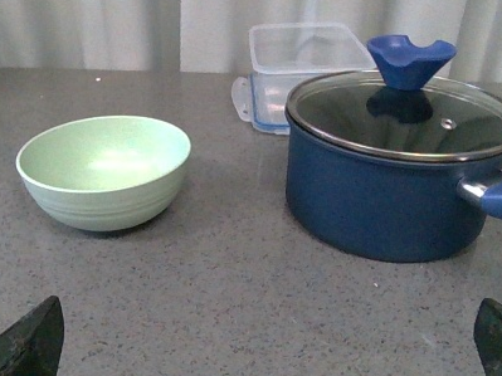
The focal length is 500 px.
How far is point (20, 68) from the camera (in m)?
0.759
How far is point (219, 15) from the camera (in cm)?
70.0
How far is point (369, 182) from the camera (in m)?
0.325
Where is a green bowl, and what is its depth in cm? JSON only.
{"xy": [105, 174], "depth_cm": 44.0}
